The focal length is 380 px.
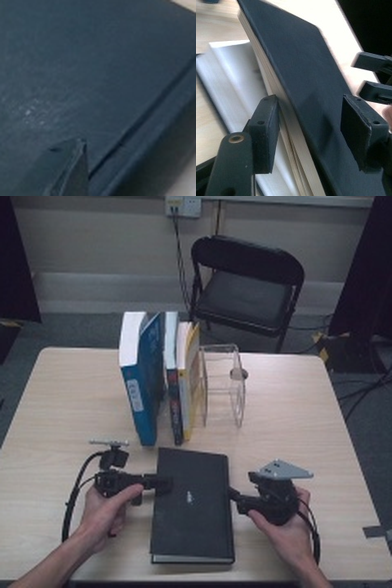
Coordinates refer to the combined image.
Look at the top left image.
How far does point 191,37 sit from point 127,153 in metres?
0.06

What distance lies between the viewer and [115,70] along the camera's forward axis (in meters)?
0.14

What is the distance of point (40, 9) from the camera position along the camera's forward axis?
0.18 metres

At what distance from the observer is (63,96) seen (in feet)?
0.45

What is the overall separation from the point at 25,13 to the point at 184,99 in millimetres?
81

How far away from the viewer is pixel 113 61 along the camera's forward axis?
14.9 centimetres

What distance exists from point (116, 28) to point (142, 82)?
31mm

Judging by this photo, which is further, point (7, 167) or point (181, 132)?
point (181, 132)

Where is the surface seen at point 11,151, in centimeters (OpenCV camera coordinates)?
(-2.6, 1.7, 12.1)

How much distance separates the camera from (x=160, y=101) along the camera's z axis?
14.0 cm

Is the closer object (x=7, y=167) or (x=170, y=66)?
(x=7, y=167)

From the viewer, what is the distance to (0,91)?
0.468 ft

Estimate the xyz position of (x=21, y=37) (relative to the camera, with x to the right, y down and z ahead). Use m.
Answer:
(-0.030, -0.024, 0.165)

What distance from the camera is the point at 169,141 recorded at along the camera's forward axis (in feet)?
0.44

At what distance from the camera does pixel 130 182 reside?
4.72 inches

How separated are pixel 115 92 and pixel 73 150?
0.05 metres

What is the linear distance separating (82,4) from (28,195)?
12.1 cm

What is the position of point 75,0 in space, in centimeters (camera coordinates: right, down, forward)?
(-0.9, -4.3, 17.7)

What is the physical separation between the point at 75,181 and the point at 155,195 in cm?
6.5

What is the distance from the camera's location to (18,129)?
128 mm
